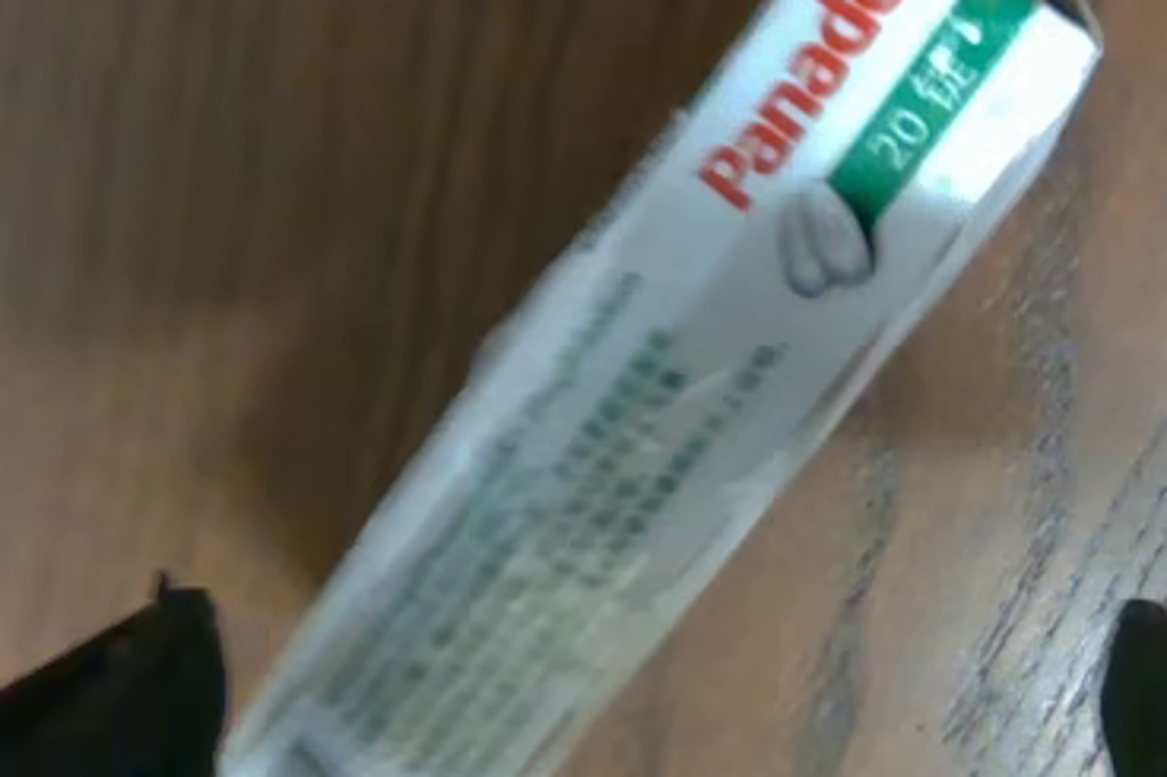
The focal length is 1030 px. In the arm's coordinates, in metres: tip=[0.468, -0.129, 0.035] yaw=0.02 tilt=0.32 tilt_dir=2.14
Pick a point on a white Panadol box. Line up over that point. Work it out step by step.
White Panadol box: at (696, 340)
Going straight down, the gripper lands at: (660, 681)
Offset right in the image ≈ 0.004 m
Offset up in the image ≈ 0.034 m
Image right, in the arm's axes = (cos(yaw), sin(yaw)) = (cos(0.02), sin(0.02)) = (1.000, 0.020)
Image up, in the arm's axes = (-sin(yaw), cos(yaw)) = (-0.020, 1.000)
Move = offset right * image right + offset up * image up = 0.004 * (1.000, 0.020) + 0.034 * (-0.020, 1.000) = (0.003, 0.034) m
New position = tip + move = (0.468, -0.129) + (0.003, 0.034) = (0.471, -0.095) m
Length of the move = sqrt(0.003^2 + 0.034^2) = 0.034 m
Already lined up (within 0.02 m)? 0.034 >= 0.02, so no
